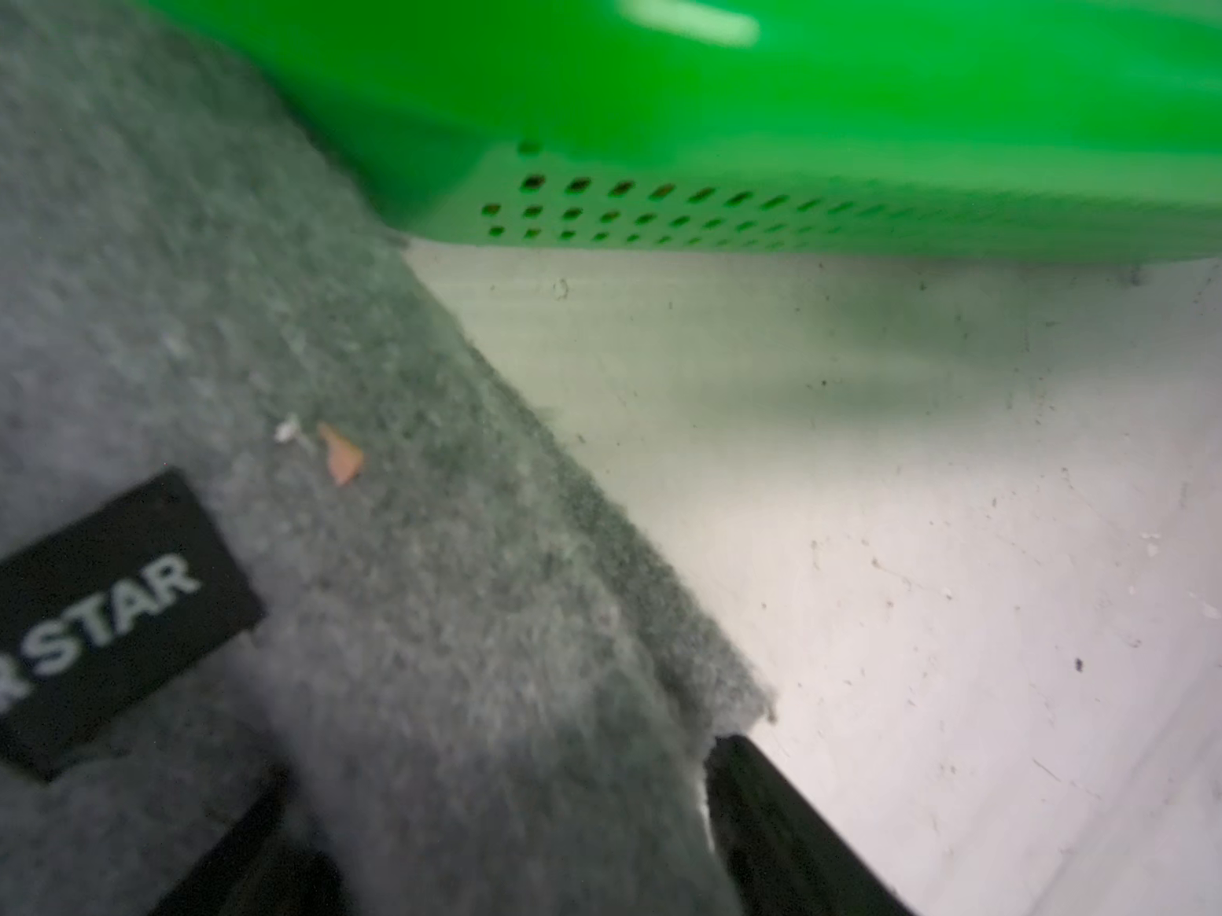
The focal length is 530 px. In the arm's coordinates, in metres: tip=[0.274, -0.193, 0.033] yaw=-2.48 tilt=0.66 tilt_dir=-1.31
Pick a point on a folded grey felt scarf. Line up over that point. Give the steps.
Folded grey felt scarf: at (204, 326)
Spot straight below the gripper: (517, 725)
Offset right in the image ~ -0.054 m
Offset up in the image ~ 0.065 m
Image right, in the arm's axes = (cos(yaw), sin(yaw)) = (cos(-2.48), sin(-2.48)) = (-0.789, -0.614)
Image up, in the arm's axes = (-sin(yaw), cos(yaw)) = (0.614, -0.789)
Move = offset right * image right + offset up * image up = -0.054 * (-0.789, -0.614) + 0.065 * (0.614, -0.789) = (0.083, -0.018) m
Target = tip + move = (0.274, -0.193) + (0.083, -0.018) = (0.357, -0.211) m
Distance to move = sqrt(0.083**2 + (-0.018)**2) = 0.085 m
Already lined up (within 0.02 m)? 0.085 >= 0.02, so no
